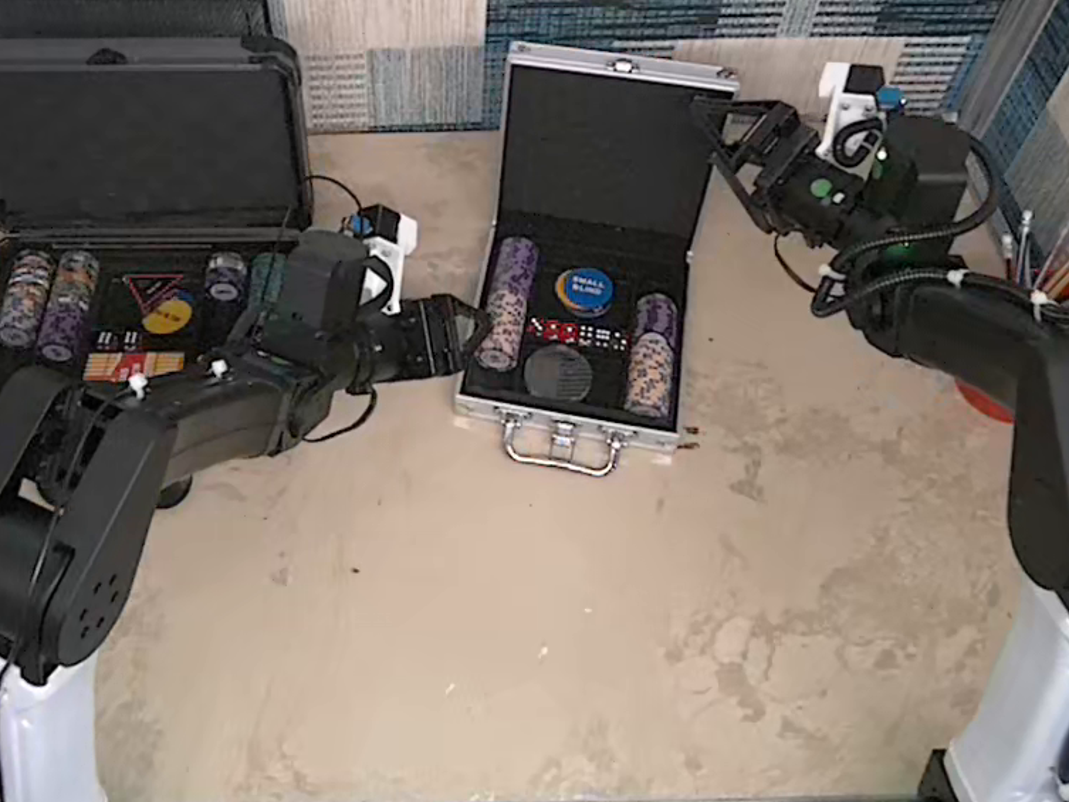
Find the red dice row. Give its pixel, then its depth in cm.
(541, 327), 104.1 cm
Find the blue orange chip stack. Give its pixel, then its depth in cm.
(16, 324), 102.2 cm
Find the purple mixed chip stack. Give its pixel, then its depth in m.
(63, 325), 1.021 m
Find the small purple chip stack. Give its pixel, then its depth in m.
(225, 278), 1.058 m
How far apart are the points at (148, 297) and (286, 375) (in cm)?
38.4
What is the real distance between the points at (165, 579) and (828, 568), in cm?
56.1
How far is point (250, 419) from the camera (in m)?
0.690
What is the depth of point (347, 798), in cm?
80.1
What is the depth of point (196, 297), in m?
1.067
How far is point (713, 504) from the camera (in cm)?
95.3
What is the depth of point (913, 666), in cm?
86.0
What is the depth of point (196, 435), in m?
0.618
